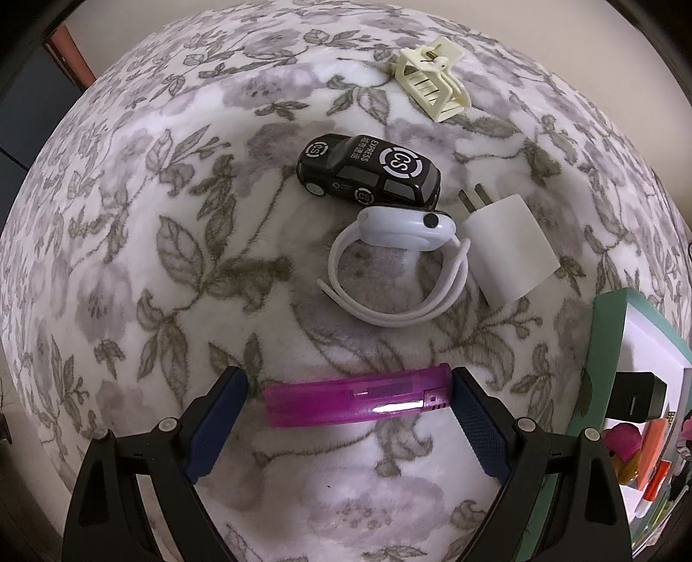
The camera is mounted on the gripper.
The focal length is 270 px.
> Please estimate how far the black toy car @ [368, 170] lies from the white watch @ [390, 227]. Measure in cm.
3.0 centimetres
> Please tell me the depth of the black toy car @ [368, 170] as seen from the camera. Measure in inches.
4.1 inches
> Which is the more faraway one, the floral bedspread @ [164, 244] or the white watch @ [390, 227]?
The floral bedspread
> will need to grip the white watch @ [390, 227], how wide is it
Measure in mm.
55 millimetres
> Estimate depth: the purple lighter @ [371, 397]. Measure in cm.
10.1 centimetres
